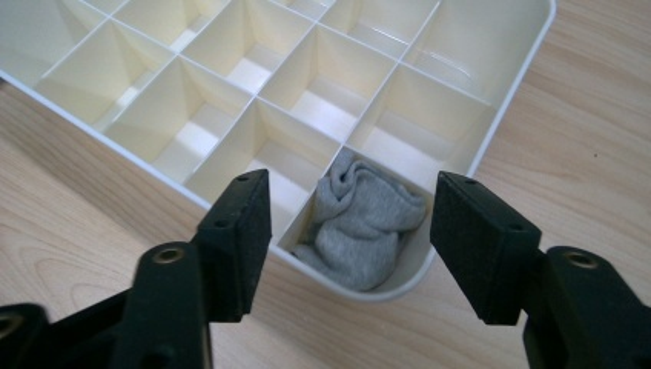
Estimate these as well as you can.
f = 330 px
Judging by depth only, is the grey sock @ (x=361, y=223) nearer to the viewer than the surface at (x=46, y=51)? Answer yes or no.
yes

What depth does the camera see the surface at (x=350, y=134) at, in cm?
17.8cm

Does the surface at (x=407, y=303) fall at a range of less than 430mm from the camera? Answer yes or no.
yes

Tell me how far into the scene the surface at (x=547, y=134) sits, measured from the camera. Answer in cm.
23.0cm

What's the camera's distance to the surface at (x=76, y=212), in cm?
21.5cm

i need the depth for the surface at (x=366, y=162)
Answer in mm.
179mm

